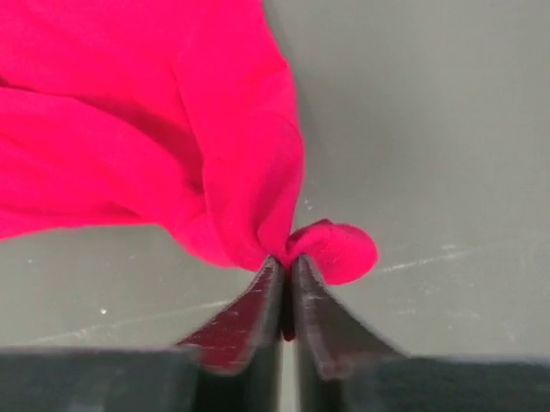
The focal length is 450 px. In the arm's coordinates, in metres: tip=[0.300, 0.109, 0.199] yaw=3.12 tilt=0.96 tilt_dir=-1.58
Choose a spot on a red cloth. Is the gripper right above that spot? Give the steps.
Red cloth: pixel (112, 82)
Going straight down, the gripper lands at: (296, 252)
Gap right in the image ~ -0.134 m
Gap up in the image ~ 0.121 m
Image right, in the arm's axes = (cos(yaw), sin(yaw)) = (cos(3.12), sin(3.12)) = (-1.000, 0.022)
Image up, in the arm's axes = (-sin(yaw), cos(yaw)) = (-0.022, -1.000)
Move = gap right * image right + gap up * image up = -0.134 * (-1.000, 0.022) + 0.121 * (-0.022, -1.000) = (0.131, -0.124) m
New position = tip + move = (0.300, 0.109) + (0.131, -0.124) = (0.431, -0.015) m
Length of the move = sqrt(0.131**2 + (-0.124)**2) = 0.180 m
Lined up (within 0.02 m)? 0.180 >= 0.02, so no
